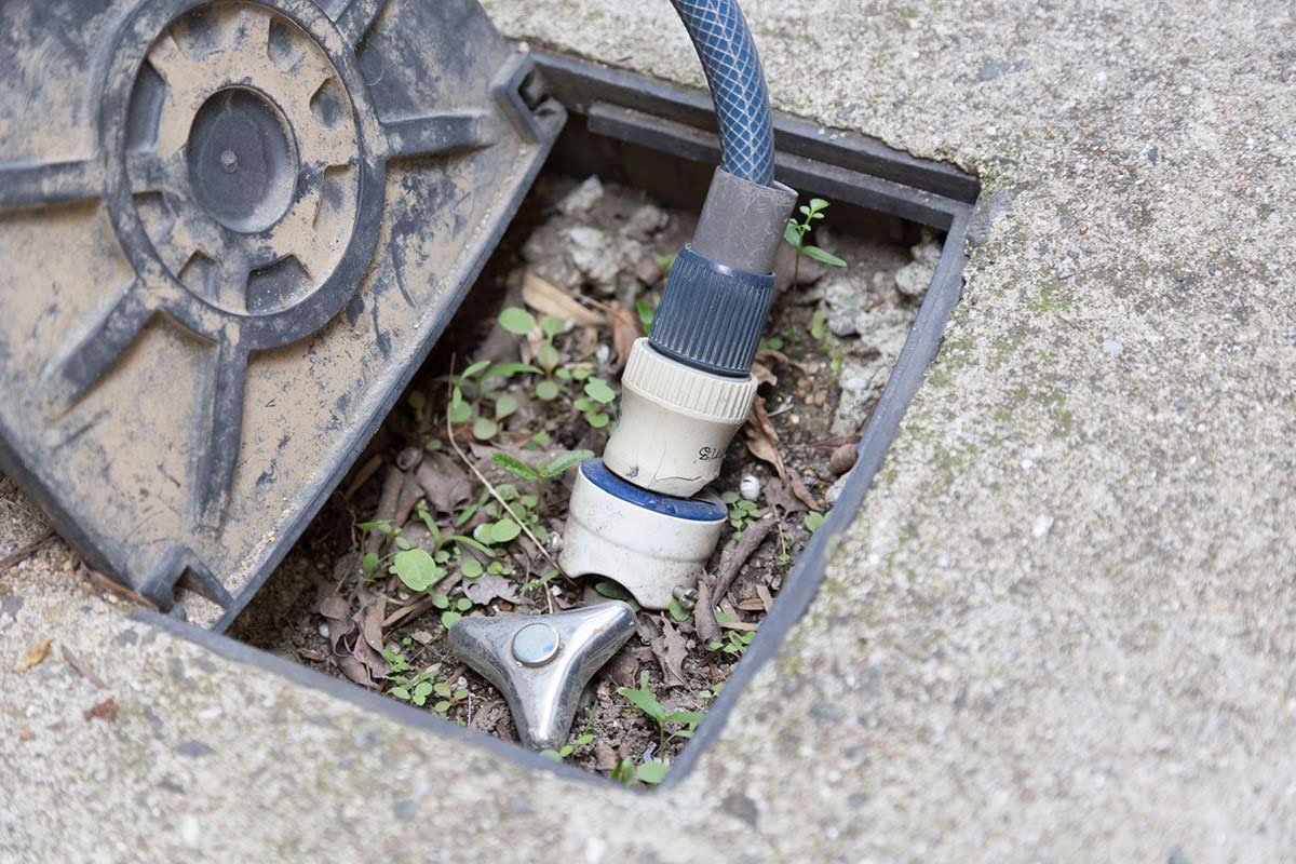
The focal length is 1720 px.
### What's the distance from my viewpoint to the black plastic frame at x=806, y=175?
19.5 inches

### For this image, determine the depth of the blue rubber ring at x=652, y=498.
18.2 inches

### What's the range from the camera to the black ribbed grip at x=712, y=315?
17.8 inches

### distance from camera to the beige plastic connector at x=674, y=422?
17.9 inches

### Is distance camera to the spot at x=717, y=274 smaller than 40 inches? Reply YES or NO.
YES

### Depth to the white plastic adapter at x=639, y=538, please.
18.0 inches

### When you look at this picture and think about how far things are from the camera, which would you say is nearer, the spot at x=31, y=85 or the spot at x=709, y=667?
the spot at x=31, y=85

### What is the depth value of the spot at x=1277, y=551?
15.7 inches

